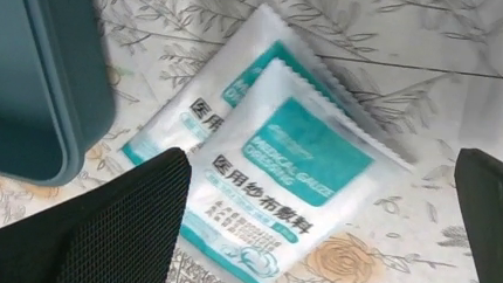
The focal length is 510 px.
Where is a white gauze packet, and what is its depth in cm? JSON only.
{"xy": [290, 167], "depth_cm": 17.6}
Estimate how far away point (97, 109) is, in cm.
18.6
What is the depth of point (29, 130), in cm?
20.9
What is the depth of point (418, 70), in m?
0.15
